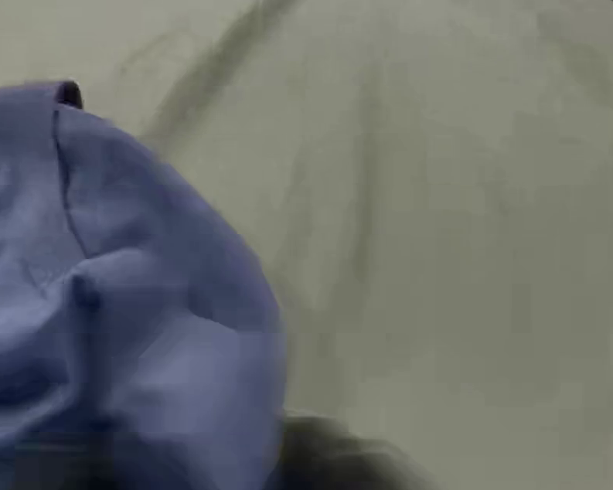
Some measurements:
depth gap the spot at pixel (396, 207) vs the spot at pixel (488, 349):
29 mm.
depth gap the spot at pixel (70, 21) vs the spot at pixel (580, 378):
88 mm.
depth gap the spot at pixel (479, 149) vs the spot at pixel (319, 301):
62 mm.
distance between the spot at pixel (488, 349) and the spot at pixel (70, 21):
282 mm.
